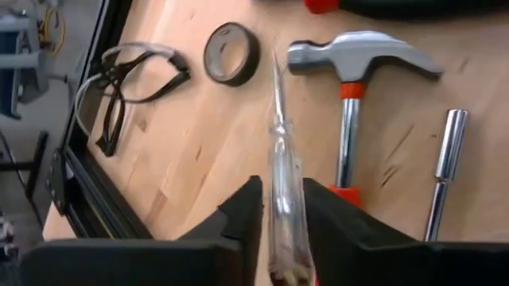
Would the gripper have to move left or right to meet the tape roll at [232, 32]?
left
What is the forward (approach-axis) distance from the jaw tips to the tape roll? [cm] Number only.
10.9
The tape roll - up or down from the gripper's centerline in the wrist image?
up
What is the depth gap between the gripper fingertips and the small hammer at [361, 50], along the approach direction only? [cm] Number only.
4.7
How big a vertical shift, in the gripper's frame, aims the gripper at the small hammer at [361, 50]? [cm] Number only. Count up as positive.
5.6
